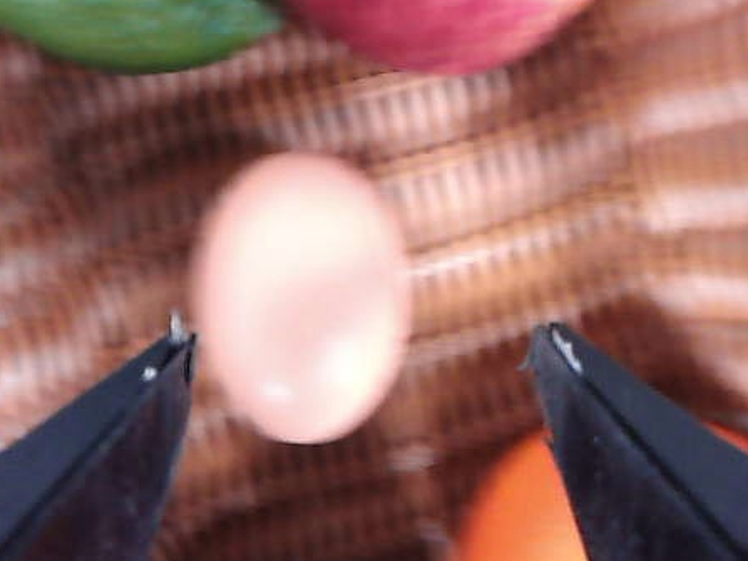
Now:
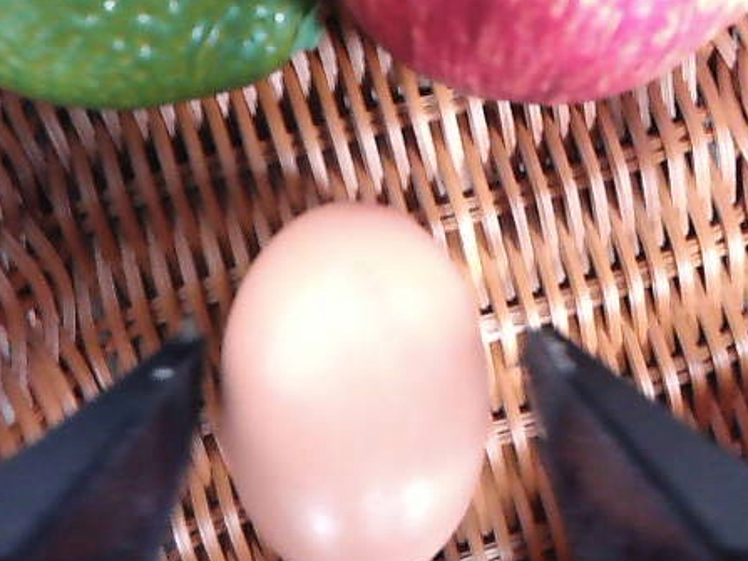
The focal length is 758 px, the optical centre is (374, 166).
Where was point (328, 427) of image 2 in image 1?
[278, 308]
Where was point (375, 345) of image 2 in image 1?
[314, 248]
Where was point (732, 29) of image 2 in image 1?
[616, 26]
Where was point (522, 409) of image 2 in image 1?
[451, 333]
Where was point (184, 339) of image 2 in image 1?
on the gripper
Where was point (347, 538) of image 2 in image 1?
[291, 395]
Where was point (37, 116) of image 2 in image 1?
[70, 86]
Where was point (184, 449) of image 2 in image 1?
on the gripper
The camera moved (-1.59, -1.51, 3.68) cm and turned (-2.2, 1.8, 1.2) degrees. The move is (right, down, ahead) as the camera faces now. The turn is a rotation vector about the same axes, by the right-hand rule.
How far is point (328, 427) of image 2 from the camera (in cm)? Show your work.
Same point in image 1: (278, 308)
Lens distortion: small
Corrected for the turn = (278, 308) rotated by (2.2, -1.8, -1.2) degrees = (257, 281)
Shift in y = 281 - 427 = -146 px
Pixels from centre = 281 - 166 = 115 px
Depth = (focal length · move down - pixels from centre · move ahead) / shift = (758 · (-1.51) - 115 · 3.68) / (-146) = (-1144.58 - 423.2) / (-146) = -1567.78 / (-146) = 10.7 cm
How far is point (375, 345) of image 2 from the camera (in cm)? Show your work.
Same point in image 1: (314, 248)
Lens distortion: small
Corrected for the turn = (314, 248) rotated by (2.2, -1.8, -1.2) degrees = (292, 220)
Shift in y = 220 - 345 = -125 px
Pixels from centre = 220 - 166 = 54 px
Depth = (focal length · move down - pixels from centre · move ahead) / shift = (758 · (-1.51) - 54 · 3.68) / (-125) = (-1144.58 - 198.72) / (-125) = -1343.3 / (-125) = 10.7 cm
